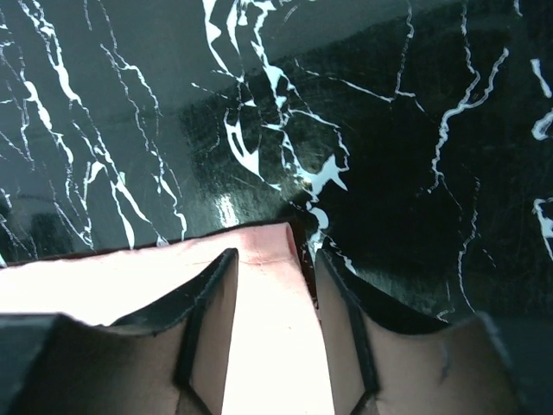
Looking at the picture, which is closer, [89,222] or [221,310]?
[221,310]

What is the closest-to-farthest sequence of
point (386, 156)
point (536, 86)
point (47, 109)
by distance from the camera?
point (536, 86), point (386, 156), point (47, 109)

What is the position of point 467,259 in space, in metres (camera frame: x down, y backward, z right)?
(0.018, -0.125, 0.070)

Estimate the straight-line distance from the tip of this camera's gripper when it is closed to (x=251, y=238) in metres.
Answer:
0.02

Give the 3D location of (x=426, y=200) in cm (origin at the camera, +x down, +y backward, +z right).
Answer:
(-0.4, -12.4, 5.4)

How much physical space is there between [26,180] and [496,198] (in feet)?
0.93

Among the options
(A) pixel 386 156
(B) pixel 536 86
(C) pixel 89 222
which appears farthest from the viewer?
(C) pixel 89 222

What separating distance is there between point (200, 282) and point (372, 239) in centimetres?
7.3

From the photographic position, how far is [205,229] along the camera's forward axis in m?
0.18

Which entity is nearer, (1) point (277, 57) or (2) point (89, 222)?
(1) point (277, 57)

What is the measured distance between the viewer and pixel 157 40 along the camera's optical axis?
14.9cm

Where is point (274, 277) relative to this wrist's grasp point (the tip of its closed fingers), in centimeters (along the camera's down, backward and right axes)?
(1.3, -1.5, -0.1)

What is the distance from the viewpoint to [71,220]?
0.760 ft

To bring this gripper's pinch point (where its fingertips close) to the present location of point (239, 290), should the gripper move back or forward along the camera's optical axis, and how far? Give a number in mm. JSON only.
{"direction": "forward", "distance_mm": 28}

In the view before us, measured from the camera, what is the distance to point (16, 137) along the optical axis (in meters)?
0.23

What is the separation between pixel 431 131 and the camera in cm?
11.5

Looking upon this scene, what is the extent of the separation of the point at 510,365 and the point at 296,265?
12.6cm

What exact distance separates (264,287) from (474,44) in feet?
0.43

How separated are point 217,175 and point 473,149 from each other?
107 mm

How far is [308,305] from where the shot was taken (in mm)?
164

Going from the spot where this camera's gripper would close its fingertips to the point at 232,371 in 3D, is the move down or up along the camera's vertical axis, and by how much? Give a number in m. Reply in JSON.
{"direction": "down", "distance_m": 0.080}

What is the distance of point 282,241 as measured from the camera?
0.501 feet

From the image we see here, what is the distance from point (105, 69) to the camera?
16.9cm

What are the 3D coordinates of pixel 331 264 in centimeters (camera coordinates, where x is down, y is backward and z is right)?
(1.9, -11.9, 1.8)

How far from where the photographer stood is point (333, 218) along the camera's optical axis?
14.3 centimetres
